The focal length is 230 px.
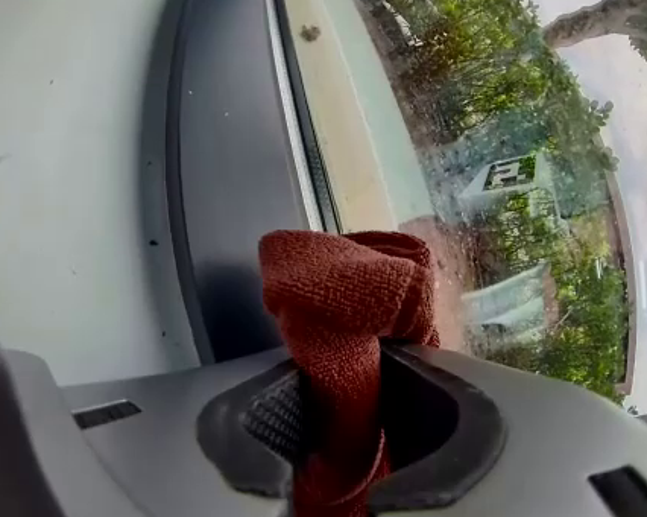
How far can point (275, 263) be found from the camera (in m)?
0.09

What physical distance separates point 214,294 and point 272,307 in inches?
1.18

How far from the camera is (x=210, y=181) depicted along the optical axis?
0.10 m

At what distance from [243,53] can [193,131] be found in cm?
7.9

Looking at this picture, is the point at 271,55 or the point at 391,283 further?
the point at 271,55

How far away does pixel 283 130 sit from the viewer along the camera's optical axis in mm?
136

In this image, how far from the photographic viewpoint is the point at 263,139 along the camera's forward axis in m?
0.12

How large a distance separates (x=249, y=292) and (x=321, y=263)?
0.04 m

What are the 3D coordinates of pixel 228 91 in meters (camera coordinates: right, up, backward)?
(-0.060, 0.096, -0.113)

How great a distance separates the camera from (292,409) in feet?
0.28

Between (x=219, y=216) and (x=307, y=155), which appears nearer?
(x=219, y=216)

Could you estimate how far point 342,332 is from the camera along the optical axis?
0.09m

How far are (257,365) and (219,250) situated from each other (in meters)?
0.05

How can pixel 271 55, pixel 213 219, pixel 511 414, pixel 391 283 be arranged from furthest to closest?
pixel 271 55, pixel 213 219, pixel 391 283, pixel 511 414

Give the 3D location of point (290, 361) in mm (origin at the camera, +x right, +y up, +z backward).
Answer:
(-14, -41, -92)

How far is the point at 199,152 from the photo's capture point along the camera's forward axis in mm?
102

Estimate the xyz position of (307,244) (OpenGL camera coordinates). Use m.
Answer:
(-0.007, 0.006, -0.094)

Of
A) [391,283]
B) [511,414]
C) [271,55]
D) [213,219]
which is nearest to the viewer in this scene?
[511,414]

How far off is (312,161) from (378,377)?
136 millimetres

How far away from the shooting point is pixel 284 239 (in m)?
0.10

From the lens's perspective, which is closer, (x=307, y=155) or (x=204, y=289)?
(x=204, y=289)

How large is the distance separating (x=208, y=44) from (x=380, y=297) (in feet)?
0.59

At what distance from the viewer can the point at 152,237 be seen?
0.12m
